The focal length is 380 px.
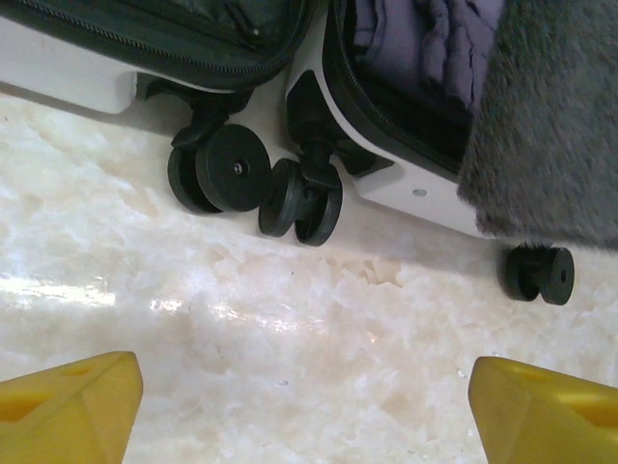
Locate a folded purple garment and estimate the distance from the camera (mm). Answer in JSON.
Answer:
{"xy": [415, 39], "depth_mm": 276}

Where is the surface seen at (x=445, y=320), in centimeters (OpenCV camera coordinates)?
(13.5, 8.1, 35.8)

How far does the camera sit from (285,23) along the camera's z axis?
21.0cm

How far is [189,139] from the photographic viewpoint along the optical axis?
0.231 m

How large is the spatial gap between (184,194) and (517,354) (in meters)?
0.363

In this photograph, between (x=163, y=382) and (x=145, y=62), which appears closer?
(x=145, y=62)

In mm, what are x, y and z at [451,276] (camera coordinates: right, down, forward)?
(144, 40, 367)

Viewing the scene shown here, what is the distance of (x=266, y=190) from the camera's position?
0.261 meters

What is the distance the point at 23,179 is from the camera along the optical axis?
0.783 ft

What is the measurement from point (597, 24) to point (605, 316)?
45.5cm

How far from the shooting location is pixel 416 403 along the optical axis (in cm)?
33.4

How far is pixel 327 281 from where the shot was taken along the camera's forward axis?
31.5 centimetres

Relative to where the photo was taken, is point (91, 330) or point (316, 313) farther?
point (316, 313)

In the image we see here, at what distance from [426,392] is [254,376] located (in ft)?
0.533

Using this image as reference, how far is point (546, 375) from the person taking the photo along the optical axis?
0.080m

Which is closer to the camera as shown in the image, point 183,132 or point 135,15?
point 135,15

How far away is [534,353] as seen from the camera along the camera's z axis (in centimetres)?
40.0

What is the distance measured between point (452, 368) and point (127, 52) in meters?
0.354

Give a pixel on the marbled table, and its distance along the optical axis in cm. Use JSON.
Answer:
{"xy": [290, 329], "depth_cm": 29.7}
